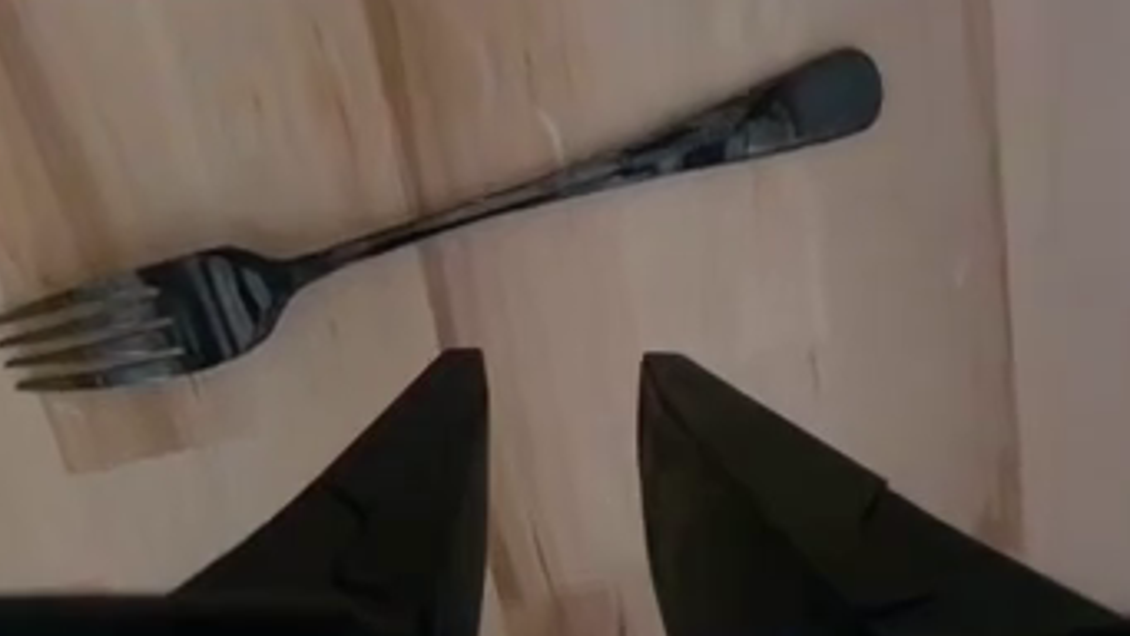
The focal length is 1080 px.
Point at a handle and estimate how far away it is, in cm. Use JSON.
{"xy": [820, 104], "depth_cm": 23.7}
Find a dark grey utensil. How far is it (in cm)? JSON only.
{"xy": [164, 319], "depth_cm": 22.7}
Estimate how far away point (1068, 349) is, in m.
0.26
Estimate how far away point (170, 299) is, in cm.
22.6
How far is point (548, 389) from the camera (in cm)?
25.3
